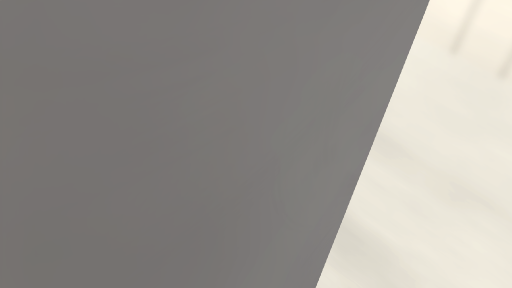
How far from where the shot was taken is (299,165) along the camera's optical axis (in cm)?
77.4

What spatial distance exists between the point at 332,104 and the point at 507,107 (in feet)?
2.633

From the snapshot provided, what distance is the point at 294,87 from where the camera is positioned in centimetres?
61.1

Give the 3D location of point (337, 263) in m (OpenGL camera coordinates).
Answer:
(0.354, -0.519, -2.136)

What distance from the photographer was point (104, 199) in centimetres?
44.7

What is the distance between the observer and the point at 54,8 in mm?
304

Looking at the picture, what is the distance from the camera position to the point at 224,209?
0.654m

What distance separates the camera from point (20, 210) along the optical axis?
37.6 cm

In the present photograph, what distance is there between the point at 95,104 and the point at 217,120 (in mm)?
166

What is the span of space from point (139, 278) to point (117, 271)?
0.173 ft

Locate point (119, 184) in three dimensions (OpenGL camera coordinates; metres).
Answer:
(-0.125, -0.037, -0.451)

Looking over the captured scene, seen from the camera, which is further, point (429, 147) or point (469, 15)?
point (429, 147)

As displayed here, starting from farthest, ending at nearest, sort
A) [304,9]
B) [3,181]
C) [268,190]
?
[268,190], [304,9], [3,181]

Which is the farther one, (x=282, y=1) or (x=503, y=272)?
(x=503, y=272)

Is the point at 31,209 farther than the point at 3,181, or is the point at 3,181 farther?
the point at 31,209

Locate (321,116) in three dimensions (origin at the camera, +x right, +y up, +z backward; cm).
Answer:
(9.7, 4.1, -73.1)

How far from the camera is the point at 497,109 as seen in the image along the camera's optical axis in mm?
1335

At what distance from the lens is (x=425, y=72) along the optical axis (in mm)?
1434

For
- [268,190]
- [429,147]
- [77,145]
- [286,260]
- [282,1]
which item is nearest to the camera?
[77,145]

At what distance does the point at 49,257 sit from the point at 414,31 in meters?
0.670

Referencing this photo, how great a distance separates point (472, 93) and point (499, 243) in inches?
19.68

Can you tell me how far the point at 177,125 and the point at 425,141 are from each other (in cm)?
123.2

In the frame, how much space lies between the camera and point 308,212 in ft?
3.125
